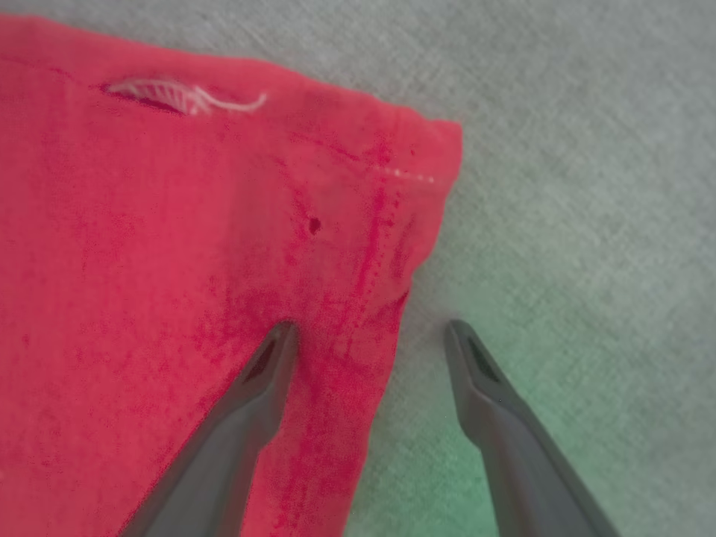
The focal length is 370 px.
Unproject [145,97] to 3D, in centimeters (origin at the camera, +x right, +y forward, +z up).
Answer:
(-5.6, 9.6, 4.5)

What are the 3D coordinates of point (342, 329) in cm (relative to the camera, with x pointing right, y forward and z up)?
(-0.4, 9.9, -1.6)

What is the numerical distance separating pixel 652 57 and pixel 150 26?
0.456 feet

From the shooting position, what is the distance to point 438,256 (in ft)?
0.323

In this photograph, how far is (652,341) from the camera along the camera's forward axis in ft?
0.339

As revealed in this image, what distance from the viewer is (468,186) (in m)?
0.098

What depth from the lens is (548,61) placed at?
3.86 inches

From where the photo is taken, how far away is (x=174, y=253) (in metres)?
0.101

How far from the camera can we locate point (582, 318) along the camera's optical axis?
102 millimetres

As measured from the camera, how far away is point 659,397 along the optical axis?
4.11 inches

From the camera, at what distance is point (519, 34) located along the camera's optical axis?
0.319 feet

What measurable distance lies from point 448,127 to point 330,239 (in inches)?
1.69

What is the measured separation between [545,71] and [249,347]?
11.0cm

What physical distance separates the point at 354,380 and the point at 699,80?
0.131 m

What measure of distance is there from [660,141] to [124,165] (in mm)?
150

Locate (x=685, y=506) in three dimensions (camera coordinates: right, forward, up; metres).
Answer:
(0.100, 0.107, -0.073)

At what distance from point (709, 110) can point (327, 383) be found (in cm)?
13.5

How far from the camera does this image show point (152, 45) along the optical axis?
95mm
